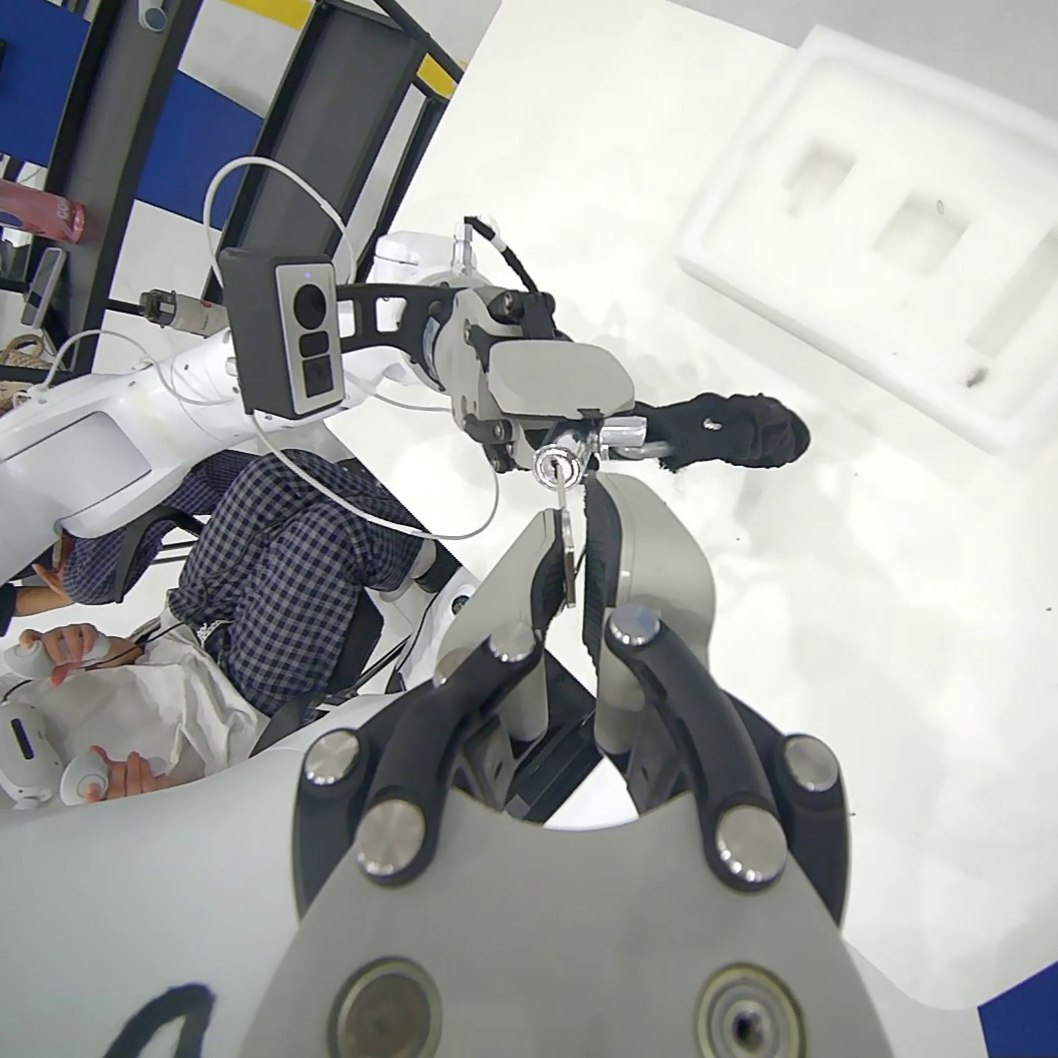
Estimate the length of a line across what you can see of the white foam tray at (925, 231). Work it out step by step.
Actual size ≈ 21.6 cm
Edge pixels: (849, 367), (1007, 100)
Size in pixels = sqrt((1007 - 849)^2 + (367 - 100)^2) = 310 px
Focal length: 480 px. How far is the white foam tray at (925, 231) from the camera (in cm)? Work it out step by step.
Depth = focal length * actual size / size in pixels = 480 * 21.6 / 310 = 33.4 cm
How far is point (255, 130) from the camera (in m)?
1.384
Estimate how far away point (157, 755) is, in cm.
73.9
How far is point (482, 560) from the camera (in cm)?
56.6
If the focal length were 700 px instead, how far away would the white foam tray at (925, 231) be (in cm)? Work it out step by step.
Depth = focal length * actual size / size in pixels = 700 * 21.6 / 310 = 48.8 cm
